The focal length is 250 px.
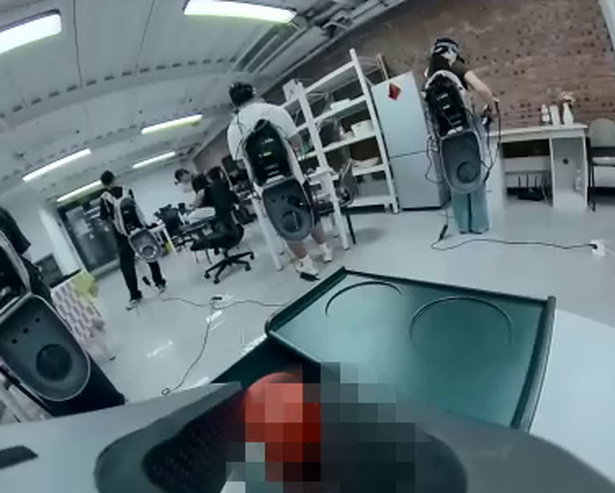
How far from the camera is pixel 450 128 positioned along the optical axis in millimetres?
1704

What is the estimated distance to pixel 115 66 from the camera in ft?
7.29

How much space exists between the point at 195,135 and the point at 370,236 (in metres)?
4.77

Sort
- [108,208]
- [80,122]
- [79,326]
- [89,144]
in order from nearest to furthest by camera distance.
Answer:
1. [79,326]
2. [108,208]
3. [80,122]
4. [89,144]

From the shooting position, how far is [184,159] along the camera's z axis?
5226 millimetres

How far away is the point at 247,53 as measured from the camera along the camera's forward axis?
10.211 ft

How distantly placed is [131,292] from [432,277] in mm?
3507

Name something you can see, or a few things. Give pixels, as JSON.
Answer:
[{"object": "cap", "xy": [280, 411]}]

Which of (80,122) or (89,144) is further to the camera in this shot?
(89,144)

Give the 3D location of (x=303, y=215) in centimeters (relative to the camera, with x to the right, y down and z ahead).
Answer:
(-2.7, -22.3, 176.4)

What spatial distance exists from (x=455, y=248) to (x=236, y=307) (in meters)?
1.88

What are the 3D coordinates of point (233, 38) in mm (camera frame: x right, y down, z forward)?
(-979, -2978, 2867)

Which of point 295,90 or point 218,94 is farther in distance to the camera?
point 218,94

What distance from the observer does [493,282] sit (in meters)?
1.34

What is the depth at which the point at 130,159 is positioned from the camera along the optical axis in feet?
15.44

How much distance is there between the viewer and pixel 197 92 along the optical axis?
405.9cm

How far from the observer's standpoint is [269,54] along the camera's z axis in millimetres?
3292

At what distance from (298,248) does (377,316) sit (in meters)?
1.79
